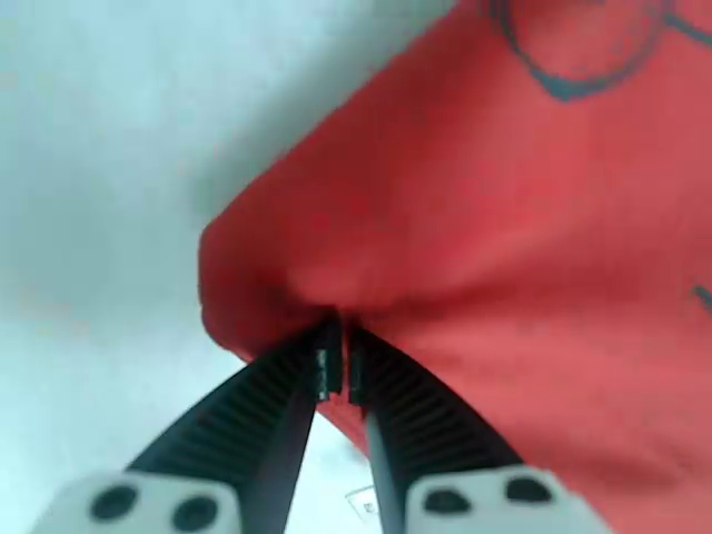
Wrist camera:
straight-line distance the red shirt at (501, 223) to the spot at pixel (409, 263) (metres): 0.025
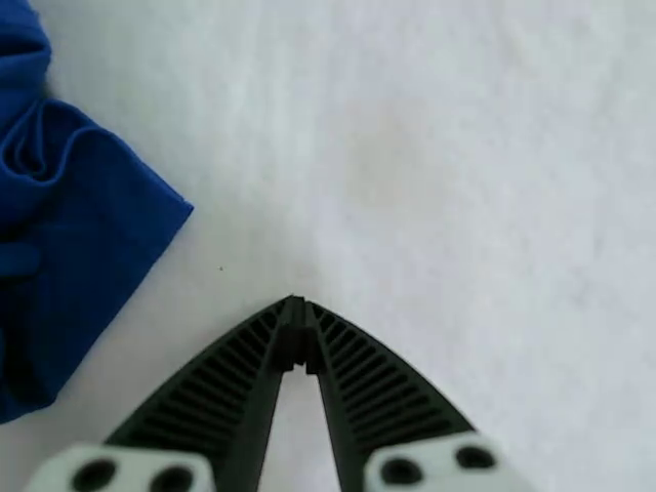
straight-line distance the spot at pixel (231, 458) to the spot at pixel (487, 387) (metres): 0.076
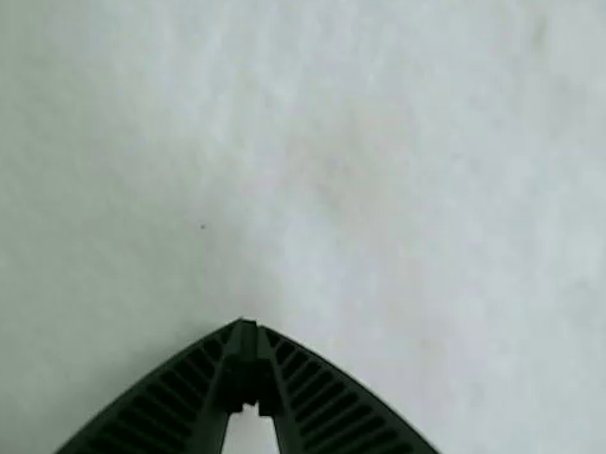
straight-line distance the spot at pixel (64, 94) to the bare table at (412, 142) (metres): 0.082
